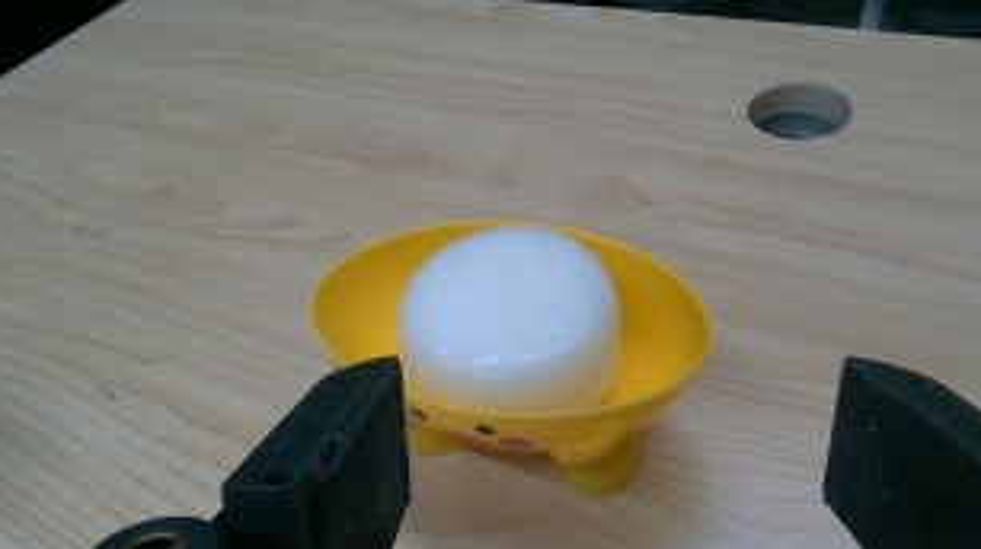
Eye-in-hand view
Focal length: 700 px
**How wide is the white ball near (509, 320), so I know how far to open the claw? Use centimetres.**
6.3 cm wide.

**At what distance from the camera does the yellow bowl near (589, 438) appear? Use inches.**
7.5 in.

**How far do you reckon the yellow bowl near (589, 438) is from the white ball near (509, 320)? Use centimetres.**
Just about 4.0 cm.

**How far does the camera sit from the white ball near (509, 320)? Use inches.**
That's 7.6 in.

